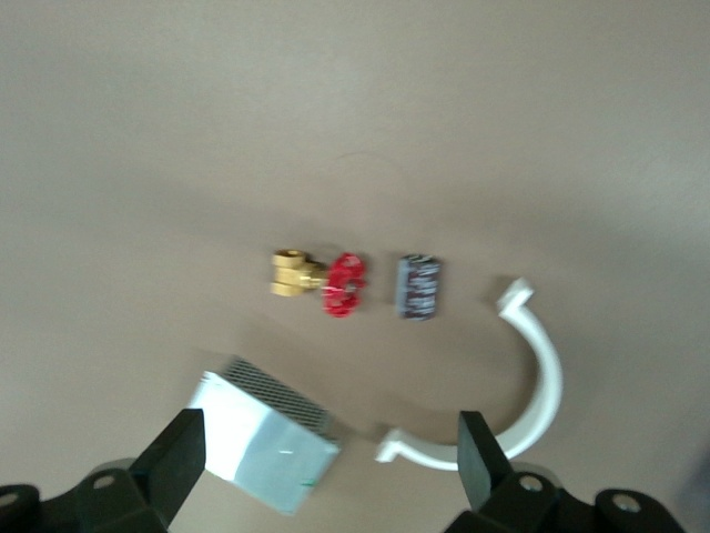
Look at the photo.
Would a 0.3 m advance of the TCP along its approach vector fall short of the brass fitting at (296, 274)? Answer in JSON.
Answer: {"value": false}
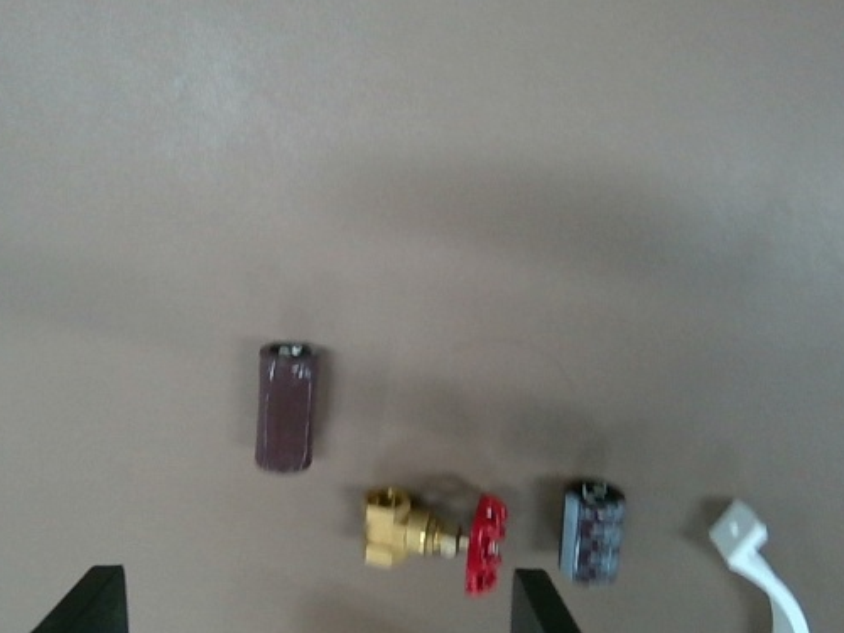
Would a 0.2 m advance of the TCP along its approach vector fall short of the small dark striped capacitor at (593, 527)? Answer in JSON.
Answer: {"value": false}
